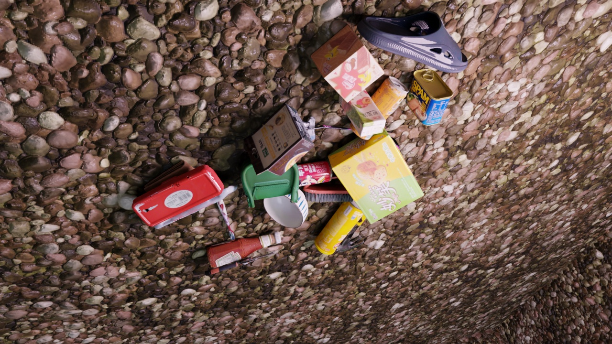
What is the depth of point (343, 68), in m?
0.812
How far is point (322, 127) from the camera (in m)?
0.991
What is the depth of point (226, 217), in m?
1.124
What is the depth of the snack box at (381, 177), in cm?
109.2
